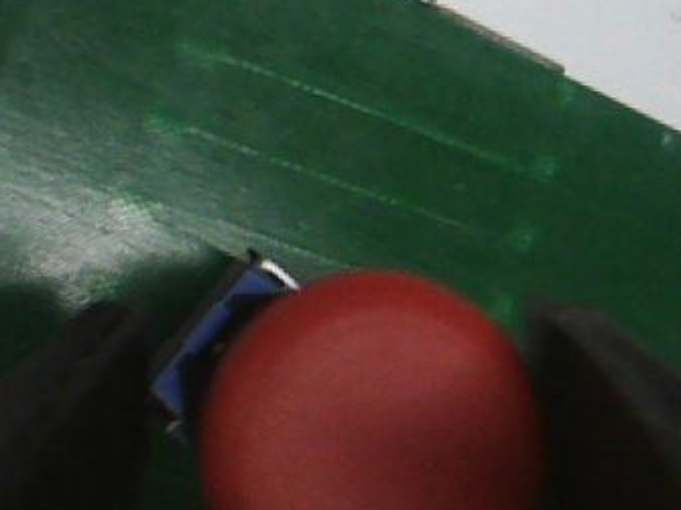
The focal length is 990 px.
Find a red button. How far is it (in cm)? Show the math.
Location: (373, 437)
Opposite edges: (208, 394), (536, 509)
Apparent span = sqrt((536 - 208)**2 + (509 - 394)**2) = 348 px
Physical span ~ 3.8 cm
Distance from the camera = focal length * physical span / apparent span = 990 * 3.8 / 348 = 10.8 cm
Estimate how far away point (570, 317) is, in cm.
11.4
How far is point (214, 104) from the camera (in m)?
0.182
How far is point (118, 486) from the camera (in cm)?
10.9
